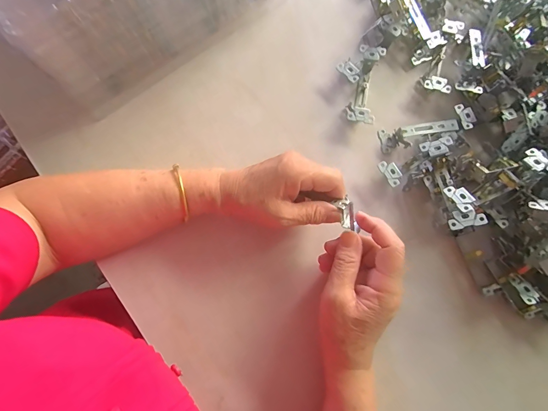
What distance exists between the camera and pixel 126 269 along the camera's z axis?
14.55 inches

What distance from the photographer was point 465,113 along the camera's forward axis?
38.0cm

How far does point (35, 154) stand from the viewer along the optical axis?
39.2 cm

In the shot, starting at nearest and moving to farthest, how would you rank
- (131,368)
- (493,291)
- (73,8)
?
(131,368), (73,8), (493,291)

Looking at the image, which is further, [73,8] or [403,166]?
[403,166]

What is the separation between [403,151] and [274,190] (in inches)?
7.67

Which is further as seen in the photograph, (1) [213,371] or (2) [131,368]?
(1) [213,371]

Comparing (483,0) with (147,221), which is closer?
(147,221)

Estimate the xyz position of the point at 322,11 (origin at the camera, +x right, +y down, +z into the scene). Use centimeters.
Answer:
(6.9, -27.8, 44.9)

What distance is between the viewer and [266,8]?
454mm

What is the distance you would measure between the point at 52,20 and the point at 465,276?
0.508 metres

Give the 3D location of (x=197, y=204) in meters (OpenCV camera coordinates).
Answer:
(-0.080, -0.001, 0.329)

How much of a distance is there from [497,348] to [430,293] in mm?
90

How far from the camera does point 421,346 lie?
34.7 centimetres

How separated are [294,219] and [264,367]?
16.8 centimetres

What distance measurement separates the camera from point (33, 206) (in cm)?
31.2

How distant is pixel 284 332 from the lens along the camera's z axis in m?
0.348

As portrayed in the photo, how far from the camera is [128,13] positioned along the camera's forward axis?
338 mm

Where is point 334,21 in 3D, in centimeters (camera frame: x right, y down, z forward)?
(8.5, -26.0, 44.3)

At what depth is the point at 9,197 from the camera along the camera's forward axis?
1.025 feet

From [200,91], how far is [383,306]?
0.347 m

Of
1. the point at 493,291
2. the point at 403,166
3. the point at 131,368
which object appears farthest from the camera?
the point at 403,166

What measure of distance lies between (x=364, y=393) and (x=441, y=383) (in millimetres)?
115
